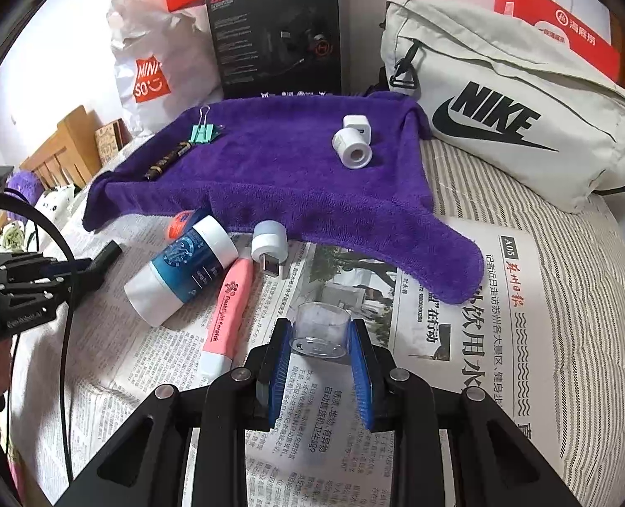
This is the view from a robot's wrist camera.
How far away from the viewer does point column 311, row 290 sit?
Roughly 0.155 meters
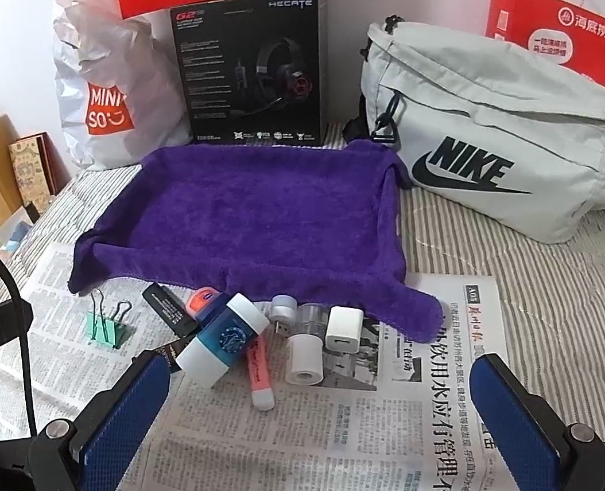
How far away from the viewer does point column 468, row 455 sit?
Roughly 0.199 meters
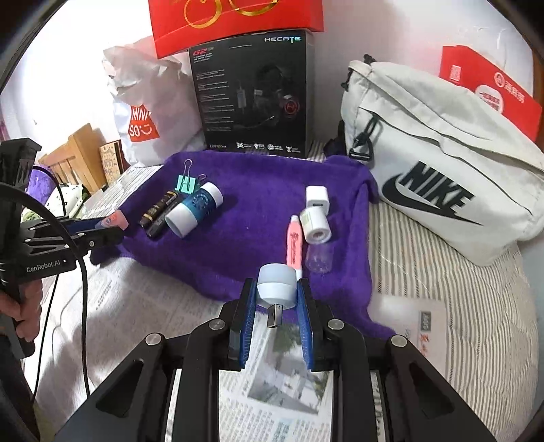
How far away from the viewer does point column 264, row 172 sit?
Roughly 0.312 meters
